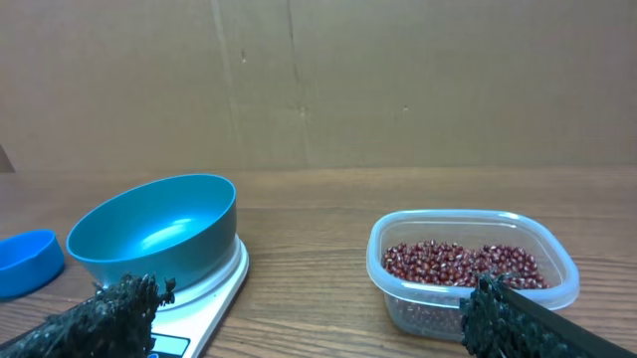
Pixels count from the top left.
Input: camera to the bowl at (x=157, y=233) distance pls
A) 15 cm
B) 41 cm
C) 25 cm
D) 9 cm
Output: B
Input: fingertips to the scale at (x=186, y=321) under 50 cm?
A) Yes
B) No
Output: A
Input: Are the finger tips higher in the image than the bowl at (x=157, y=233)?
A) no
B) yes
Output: A
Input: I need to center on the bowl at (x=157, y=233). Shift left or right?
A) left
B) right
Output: A
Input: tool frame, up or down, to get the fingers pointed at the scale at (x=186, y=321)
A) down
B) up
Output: A
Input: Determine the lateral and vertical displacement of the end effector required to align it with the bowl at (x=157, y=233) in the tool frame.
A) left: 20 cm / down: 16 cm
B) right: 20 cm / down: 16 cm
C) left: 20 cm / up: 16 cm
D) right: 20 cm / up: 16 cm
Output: A
